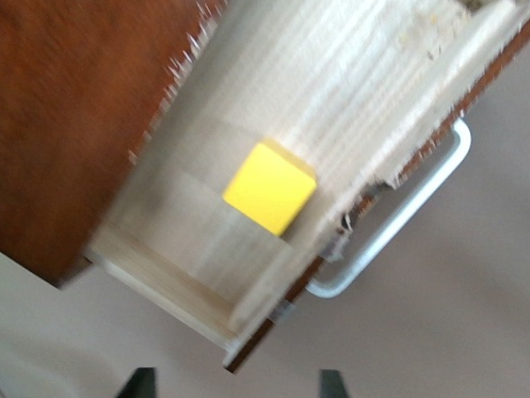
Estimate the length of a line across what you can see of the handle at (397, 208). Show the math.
Real size ≈ 16.4 cm
Opposite edges: (318, 296), (469, 130)
Apparent size = sqrt((469 - 318)^2 + (296 - 130)^2) = 224 px
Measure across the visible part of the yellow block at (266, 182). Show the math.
Real size ≈ 5.1 cm
Opposite edges: (242, 165), (302, 207)
Apparent size = sqrt((302 - 242)^2 + (207 - 165)^2) = 73 px
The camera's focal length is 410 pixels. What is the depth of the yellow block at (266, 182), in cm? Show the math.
Depth = focal length * real size / apparent size = 410 * 5.1 / 73 = 28.6 cm
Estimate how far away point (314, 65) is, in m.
0.308
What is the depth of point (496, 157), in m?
0.423
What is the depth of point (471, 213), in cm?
44.4
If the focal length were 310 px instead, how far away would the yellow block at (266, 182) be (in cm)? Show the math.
Depth = focal length * real size / apparent size = 310 * 5.1 / 73 = 21.7 cm
